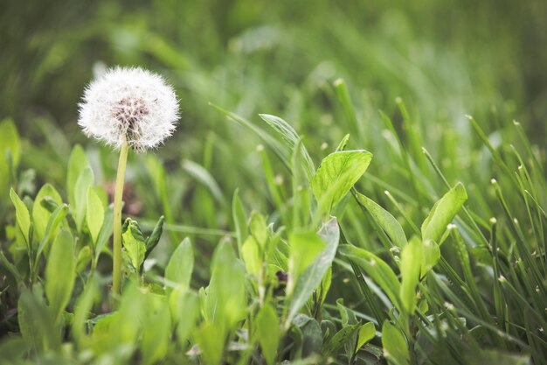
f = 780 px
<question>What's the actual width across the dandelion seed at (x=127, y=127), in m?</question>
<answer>About 0.040 m.</answer>
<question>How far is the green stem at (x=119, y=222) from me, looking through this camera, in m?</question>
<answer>About 0.319 m.</answer>
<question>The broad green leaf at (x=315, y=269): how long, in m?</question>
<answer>About 0.043 m.</answer>
